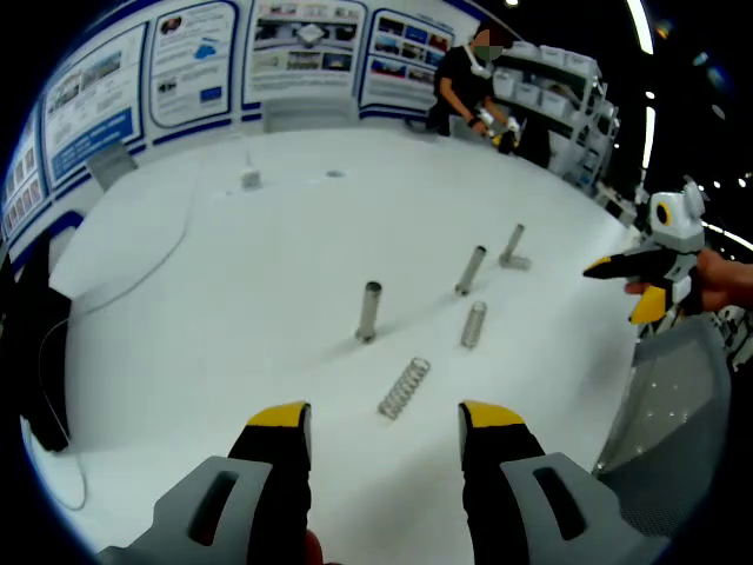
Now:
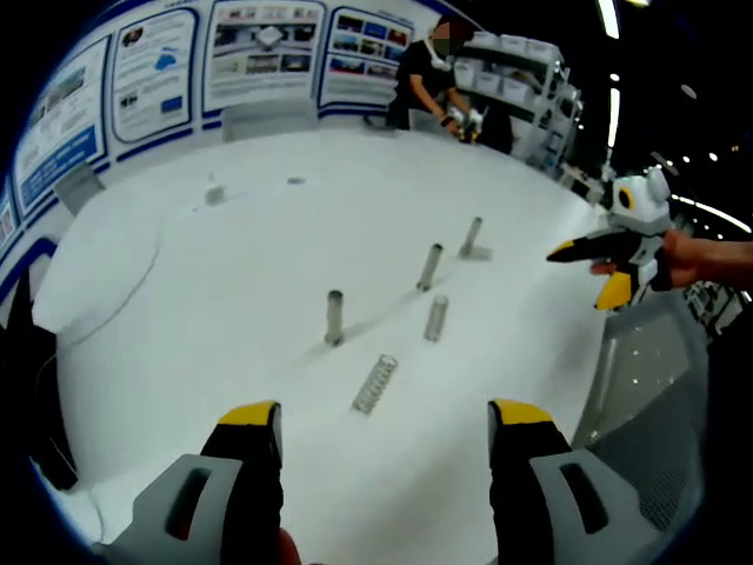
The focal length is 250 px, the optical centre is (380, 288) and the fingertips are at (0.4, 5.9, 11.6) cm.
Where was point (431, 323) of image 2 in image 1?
[467, 329]
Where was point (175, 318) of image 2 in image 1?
[198, 298]
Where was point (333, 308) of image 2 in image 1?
[369, 302]
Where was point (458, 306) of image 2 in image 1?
[495, 314]
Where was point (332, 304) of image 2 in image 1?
[369, 297]
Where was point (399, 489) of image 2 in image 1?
[423, 494]
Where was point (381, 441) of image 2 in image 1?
[405, 450]
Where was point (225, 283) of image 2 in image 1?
[254, 267]
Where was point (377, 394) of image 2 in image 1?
[405, 399]
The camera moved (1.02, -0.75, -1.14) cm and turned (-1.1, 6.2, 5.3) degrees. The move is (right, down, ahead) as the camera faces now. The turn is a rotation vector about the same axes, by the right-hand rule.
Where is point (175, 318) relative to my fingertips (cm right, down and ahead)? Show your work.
Same point in image 1: (198, 298)
Lens distortion: too large to triangulate
Depth ≈ 19.5 cm
Right of the camera ≈ -21.4 cm
Down from the camera ≈ 3.2 cm
From the fingertips = (right, down, depth) − fingertips = (-21.4, 3.2, 19.5) − (0.4, 5.9, 11.6) = (-21.8, -2.7, 7.9) cm
Between the fingers? no
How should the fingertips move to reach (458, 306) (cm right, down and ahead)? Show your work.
Same point in image 1: (495, 314)
Lens distortion: small
Without the rotation = (495, 314) rotated by (1.1, -6.2, -5.3) degrees = (465, 299)
Shift in x = 465 − 458 = 7 px, too small to triangulate
Depth ≈ 27.3 cm
Right of the camera ≈ 8.8 cm
Down from the camera ≈ 2.1 cm
From the fingertips = (right, down, depth) − fingertips = (8.8, 2.1, 27.3) − (0.4, 5.9, 11.6) = (8.4, -3.8, 15.7) cm
Between the fingers? no
